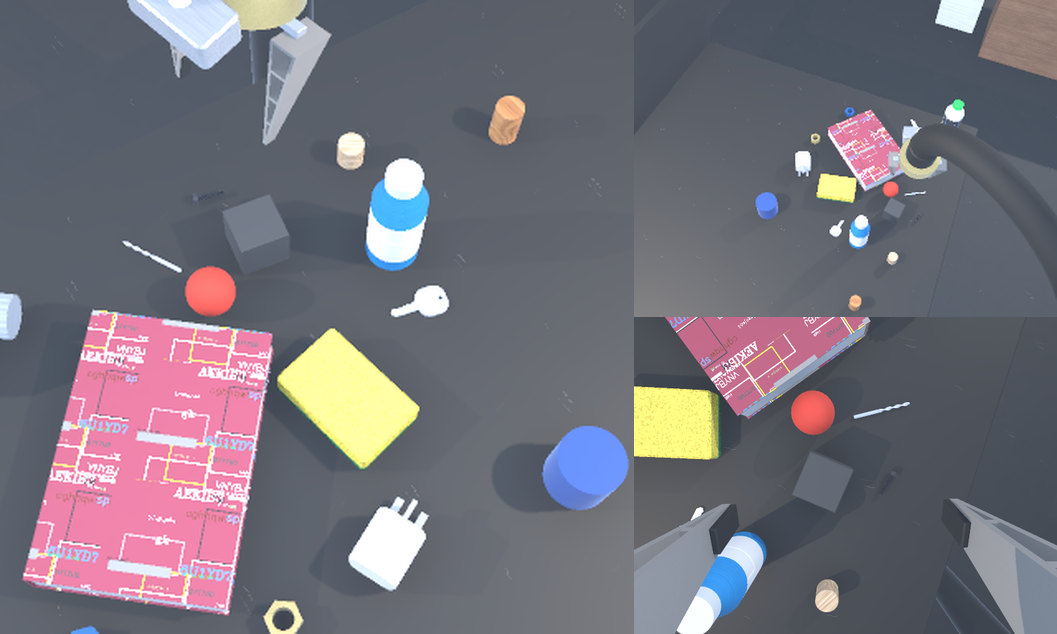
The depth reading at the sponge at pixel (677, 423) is 27.1 cm.
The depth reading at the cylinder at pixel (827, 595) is 29.6 cm.
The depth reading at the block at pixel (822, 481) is 26.5 cm.
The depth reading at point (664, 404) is 26.8 cm.
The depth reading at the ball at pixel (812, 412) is 25.9 cm.
